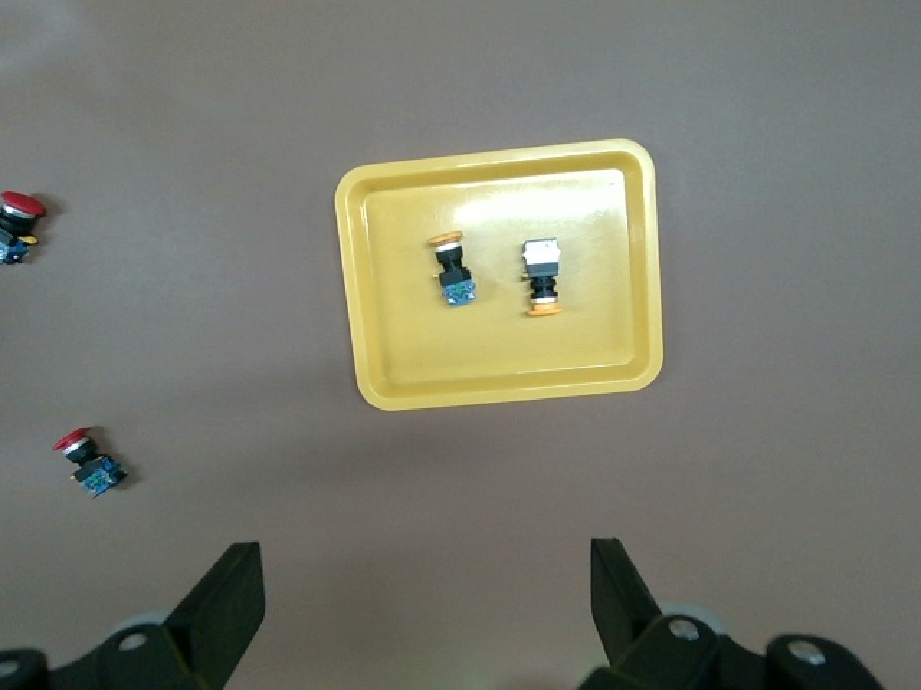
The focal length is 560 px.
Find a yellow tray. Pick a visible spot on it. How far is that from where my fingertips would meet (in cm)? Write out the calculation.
Where the fingertips would meet: pixel (427, 549), depth ≈ 16.4 cm
Yellow tray: pixel (632, 275), depth ≈ 60.7 cm
Ahead = object depth - fingertip depth = 60.7 - 16.4 = 44.3 cm
Right of the fingertips ≈ 19.5 cm
Down from the fingertips ≈ -13.8 cm
Distance = √(ahead² + right² + down²) = √(44.3² + 19.5² + (-13.8)²) = 50.3 cm
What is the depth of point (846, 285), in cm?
59.6
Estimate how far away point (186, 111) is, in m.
0.610
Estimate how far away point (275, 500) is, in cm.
67.2
